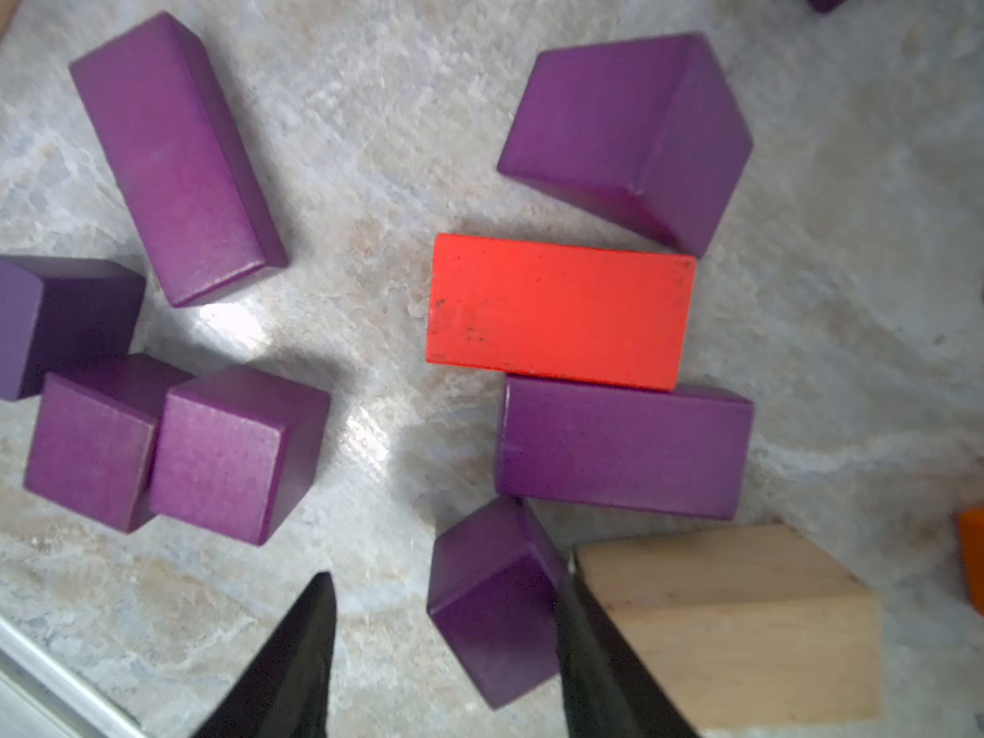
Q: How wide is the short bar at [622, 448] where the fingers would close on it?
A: Around 1.1 inches, I'd say.
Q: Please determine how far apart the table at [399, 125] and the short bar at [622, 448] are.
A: The distance is about 3.7 inches.
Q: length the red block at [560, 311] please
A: It's 2.3 inches long.
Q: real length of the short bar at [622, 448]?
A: 2.3 inches or so.
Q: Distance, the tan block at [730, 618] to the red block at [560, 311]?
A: Around 2.9 inches, point to point.
